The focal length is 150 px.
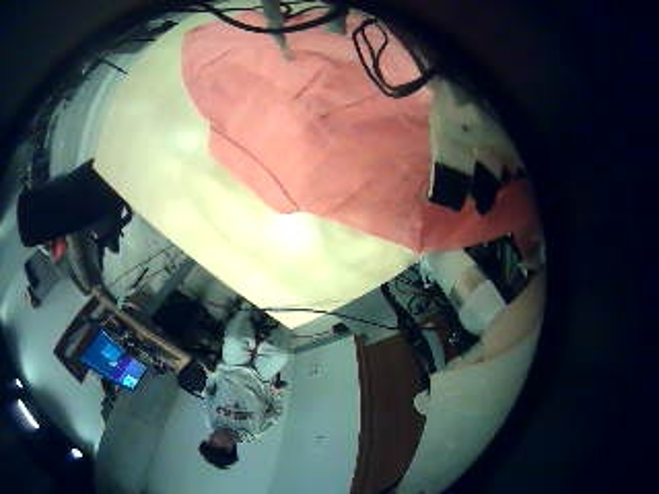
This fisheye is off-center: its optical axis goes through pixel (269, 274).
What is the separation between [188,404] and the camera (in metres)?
1.395

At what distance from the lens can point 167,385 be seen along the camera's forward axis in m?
1.509

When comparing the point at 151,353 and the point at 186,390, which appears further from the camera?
the point at 186,390

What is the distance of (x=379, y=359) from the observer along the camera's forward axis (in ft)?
3.822

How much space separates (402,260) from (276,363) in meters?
0.926

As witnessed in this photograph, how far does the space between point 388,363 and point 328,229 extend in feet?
5.240

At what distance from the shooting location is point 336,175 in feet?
0.527

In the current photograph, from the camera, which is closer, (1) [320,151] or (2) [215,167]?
(1) [320,151]

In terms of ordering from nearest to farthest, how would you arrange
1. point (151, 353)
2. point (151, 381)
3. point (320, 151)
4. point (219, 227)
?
point (320, 151) < point (219, 227) < point (151, 353) < point (151, 381)

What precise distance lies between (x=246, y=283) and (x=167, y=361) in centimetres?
130.1

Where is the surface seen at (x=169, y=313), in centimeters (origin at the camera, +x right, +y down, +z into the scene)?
(-122.3, 49.3, 165.8)

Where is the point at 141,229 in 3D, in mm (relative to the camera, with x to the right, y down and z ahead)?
(-1263, -439, 1204)

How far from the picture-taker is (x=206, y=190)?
9.09 inches

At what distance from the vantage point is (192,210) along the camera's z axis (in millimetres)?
260

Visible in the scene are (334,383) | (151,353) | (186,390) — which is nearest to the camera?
(151,353)

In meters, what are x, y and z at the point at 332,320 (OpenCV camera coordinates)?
(0.674, 0.495, 1.539)

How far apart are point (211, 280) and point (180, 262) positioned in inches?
13.95

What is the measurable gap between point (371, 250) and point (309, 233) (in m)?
0.116

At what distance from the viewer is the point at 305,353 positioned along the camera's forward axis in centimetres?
184.3

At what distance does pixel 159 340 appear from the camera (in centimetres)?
71.5

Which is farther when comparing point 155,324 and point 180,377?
point 155,324

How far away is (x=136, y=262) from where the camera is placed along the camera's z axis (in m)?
1.525

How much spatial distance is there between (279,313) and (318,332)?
155.2cm
